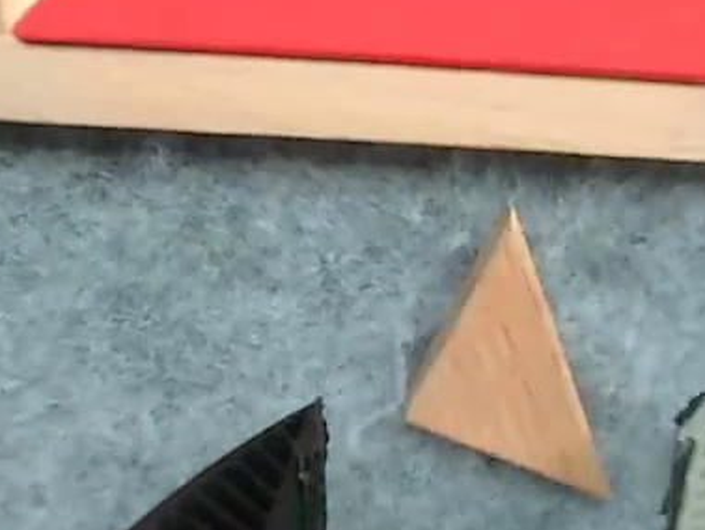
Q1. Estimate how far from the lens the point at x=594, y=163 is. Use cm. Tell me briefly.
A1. Roughly 11.8 cm from the viewpoint.

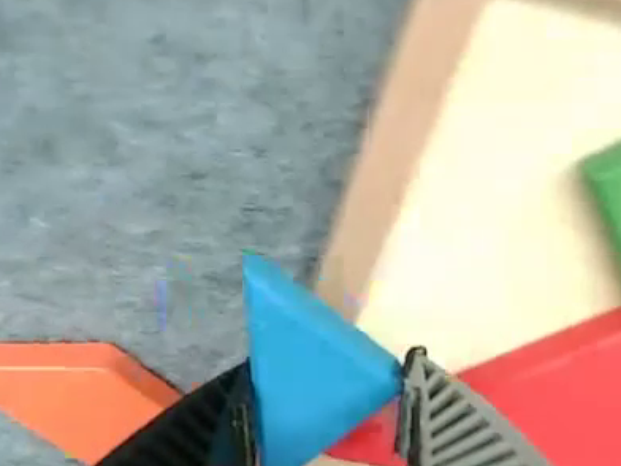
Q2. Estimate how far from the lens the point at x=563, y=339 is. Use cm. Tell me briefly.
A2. Roughly 14.4 cm from the viewpoint.

